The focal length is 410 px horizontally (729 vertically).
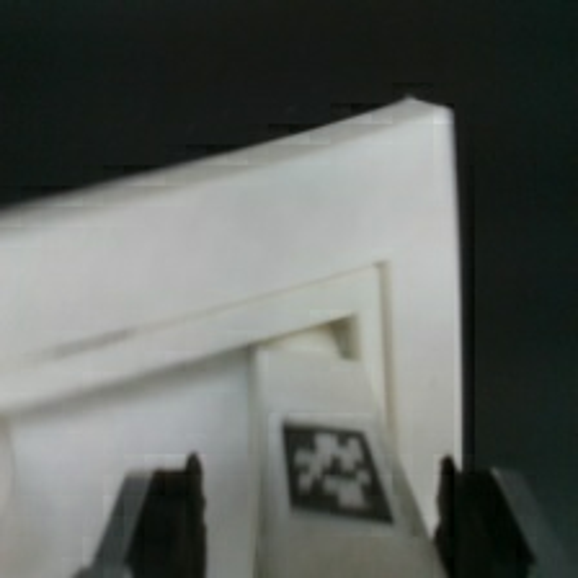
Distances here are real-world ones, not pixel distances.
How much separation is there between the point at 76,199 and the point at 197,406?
53 millimetres

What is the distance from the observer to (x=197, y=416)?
0.464 ft

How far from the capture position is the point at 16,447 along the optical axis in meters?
0.14

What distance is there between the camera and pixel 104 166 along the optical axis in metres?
0.13

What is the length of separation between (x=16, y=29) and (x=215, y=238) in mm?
71

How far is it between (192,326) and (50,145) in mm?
58

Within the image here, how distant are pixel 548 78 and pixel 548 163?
1.6cm

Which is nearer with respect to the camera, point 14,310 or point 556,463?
point 14,310

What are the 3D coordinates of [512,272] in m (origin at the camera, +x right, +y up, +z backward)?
(0.079, 0.002, -0.148)

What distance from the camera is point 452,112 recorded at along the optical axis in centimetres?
13.6

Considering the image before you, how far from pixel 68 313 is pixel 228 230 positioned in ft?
0.14

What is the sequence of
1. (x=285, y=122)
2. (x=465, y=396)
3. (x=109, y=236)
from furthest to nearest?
(x=465, y=396) > (x=285, y=122) > (x=109, y=236)

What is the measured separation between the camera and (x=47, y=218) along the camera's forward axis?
0.342ft

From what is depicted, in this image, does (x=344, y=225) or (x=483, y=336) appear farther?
(x=483, y=336)

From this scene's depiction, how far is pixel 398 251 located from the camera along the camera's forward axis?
112 mm

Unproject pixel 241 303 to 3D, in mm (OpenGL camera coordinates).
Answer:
(-14, -3, -110)

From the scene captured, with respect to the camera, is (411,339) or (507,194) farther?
(507,194)

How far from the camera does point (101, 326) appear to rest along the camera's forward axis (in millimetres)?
107

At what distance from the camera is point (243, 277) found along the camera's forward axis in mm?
109

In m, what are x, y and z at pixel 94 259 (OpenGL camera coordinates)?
(-0.050, 0.004, -0.104)

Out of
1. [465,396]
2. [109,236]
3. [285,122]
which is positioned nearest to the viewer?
[109,236]

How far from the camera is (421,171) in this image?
4.32 inches
